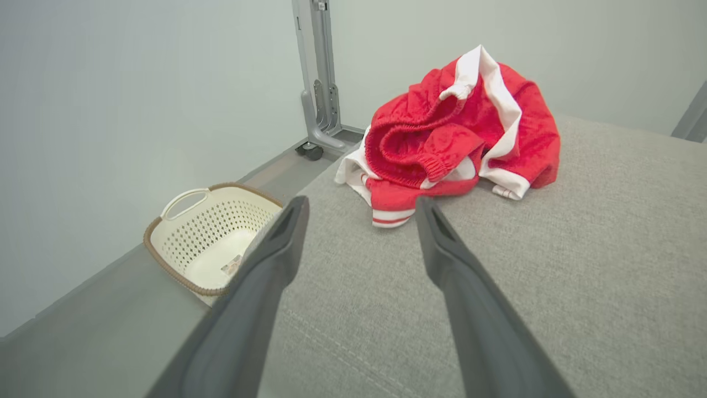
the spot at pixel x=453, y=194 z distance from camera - 26.4 cm.
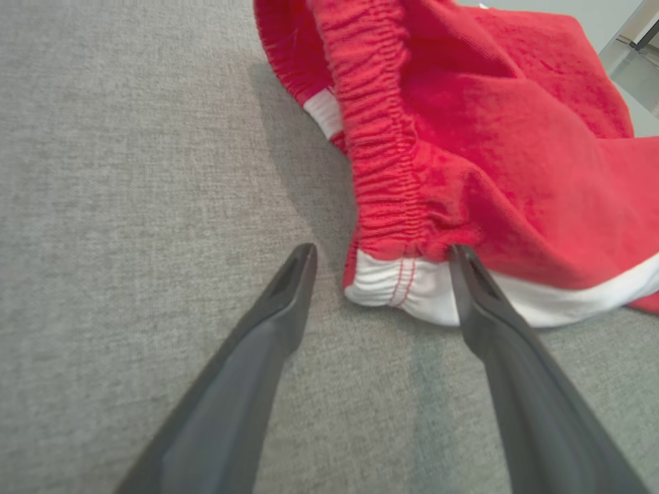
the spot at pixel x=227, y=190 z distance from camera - 11.7 cm.
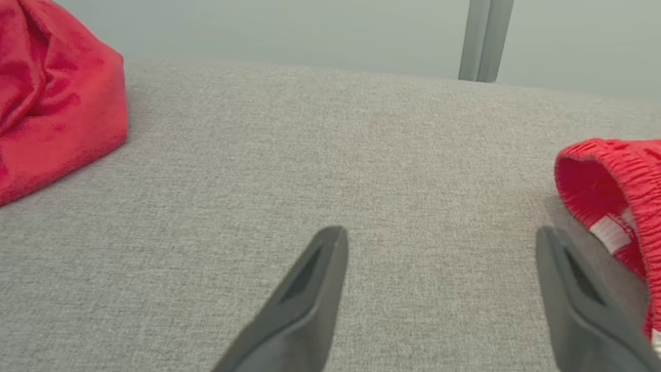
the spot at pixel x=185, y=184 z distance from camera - 28.9 cm.
